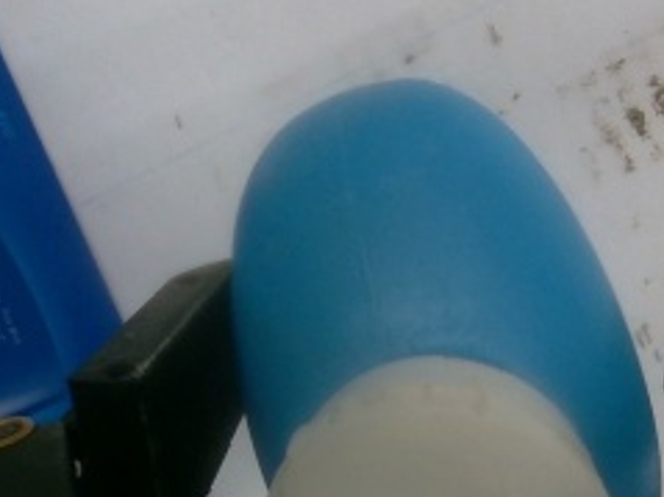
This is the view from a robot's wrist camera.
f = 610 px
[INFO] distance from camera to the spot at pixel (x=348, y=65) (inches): 9
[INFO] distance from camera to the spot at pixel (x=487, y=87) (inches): 9
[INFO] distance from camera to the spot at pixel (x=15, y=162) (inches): 9
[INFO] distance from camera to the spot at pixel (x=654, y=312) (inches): 8
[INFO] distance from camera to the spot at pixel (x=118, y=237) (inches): 10
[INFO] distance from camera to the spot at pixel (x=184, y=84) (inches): 10
